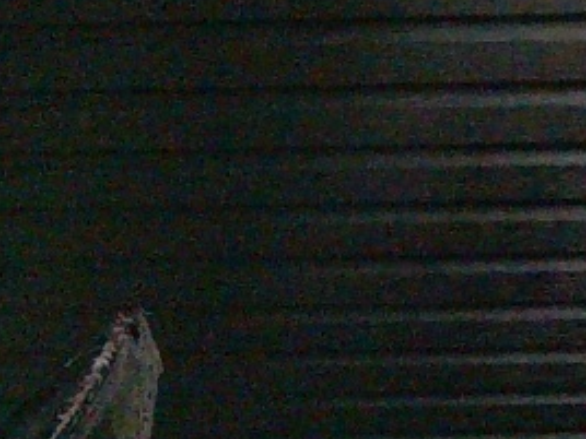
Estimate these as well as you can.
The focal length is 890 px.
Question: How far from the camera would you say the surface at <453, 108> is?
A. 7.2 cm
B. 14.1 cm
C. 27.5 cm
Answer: C. 27.5 cm

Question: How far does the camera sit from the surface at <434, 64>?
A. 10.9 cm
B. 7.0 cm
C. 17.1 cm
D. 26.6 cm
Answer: D. 26.6 cm

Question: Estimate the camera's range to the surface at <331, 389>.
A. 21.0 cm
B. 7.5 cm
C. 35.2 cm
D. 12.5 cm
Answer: C. 35.2 cm

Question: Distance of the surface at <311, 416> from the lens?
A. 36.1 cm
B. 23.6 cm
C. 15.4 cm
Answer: A. 36.1 cm

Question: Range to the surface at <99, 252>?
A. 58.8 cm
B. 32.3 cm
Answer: B. 32.3 cm

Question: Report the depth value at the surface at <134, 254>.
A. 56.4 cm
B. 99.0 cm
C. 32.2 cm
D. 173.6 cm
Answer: C. 32.2 cm

